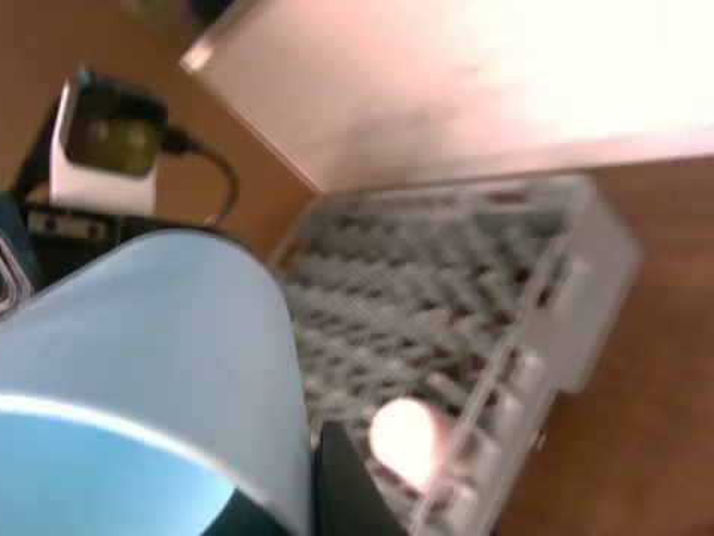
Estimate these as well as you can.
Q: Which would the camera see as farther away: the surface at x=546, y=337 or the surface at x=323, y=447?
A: the surface at x=546, y=337
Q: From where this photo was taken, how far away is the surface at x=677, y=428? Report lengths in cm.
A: 37.9 cm
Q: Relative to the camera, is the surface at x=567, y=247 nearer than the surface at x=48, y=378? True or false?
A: false
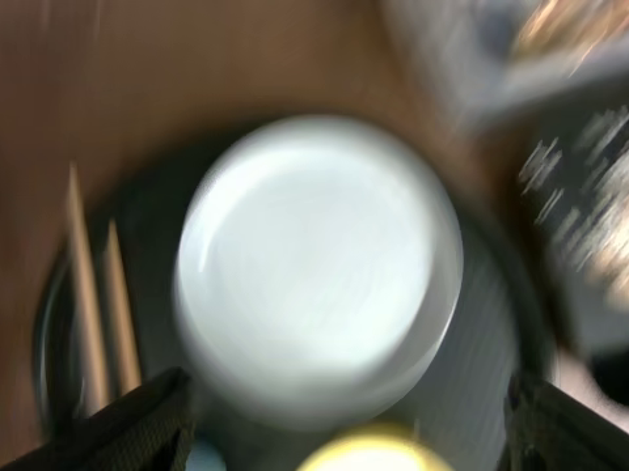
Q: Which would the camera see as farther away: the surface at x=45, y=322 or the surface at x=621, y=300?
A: the surface at x=45, y=322
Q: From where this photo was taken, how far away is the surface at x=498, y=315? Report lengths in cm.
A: 27.4 cm
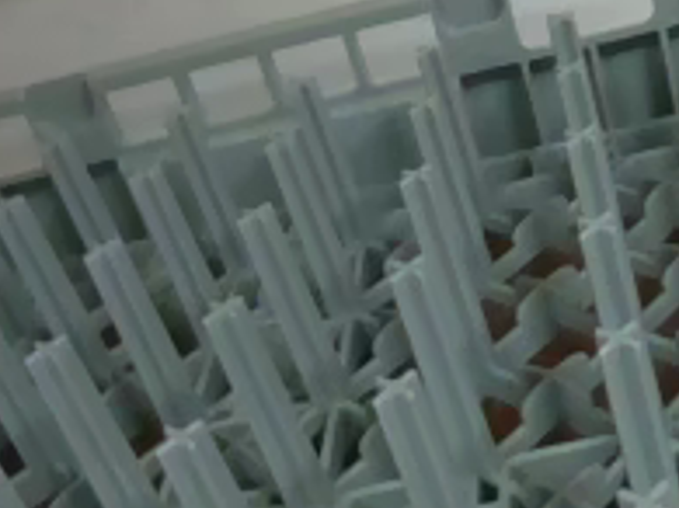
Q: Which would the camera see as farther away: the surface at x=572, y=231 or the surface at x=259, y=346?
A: the surface at x=572, y=231
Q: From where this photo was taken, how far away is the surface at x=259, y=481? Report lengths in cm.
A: 38.2 cm
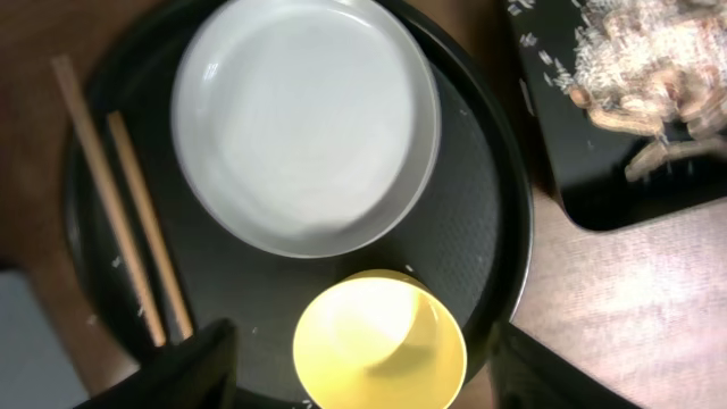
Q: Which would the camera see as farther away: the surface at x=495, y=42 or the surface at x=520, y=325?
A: the surface at x=520, y=325
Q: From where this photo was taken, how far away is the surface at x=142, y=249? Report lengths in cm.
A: 31.3 cm
